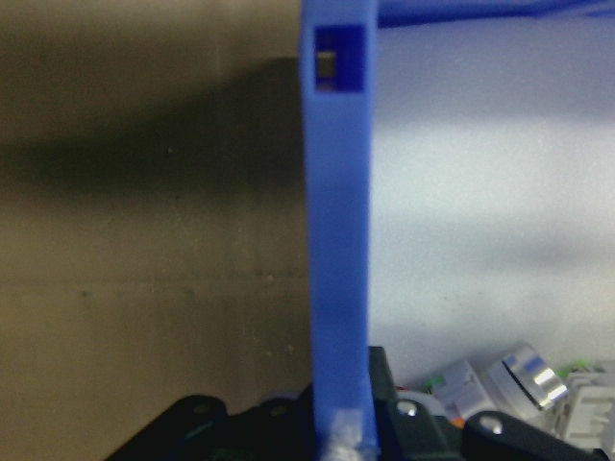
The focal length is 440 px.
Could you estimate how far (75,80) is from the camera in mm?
222

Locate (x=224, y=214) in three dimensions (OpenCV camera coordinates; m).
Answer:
(-0.049, -0.009, 0.250)

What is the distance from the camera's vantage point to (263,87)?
231 millimetres

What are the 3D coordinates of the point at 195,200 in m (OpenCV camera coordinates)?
(-0.064, -0.017, 0.246)

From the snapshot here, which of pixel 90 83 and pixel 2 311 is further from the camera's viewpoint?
pixel 2 311

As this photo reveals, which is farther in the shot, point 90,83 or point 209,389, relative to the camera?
point 209,389

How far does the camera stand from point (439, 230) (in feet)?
0.780

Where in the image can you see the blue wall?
[337, 240]

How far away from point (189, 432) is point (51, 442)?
24.8 cm

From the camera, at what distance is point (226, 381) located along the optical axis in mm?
284

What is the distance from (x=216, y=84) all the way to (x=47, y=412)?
0.754 ft

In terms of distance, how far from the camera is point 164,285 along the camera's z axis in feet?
0.854

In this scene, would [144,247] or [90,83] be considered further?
[144,247]

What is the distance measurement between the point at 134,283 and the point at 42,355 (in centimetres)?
7.5

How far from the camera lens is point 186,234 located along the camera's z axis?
0.252 metres

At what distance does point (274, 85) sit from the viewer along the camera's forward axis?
23.1cm

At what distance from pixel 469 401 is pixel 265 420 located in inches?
5.86

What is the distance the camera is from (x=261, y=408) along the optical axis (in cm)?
11.4
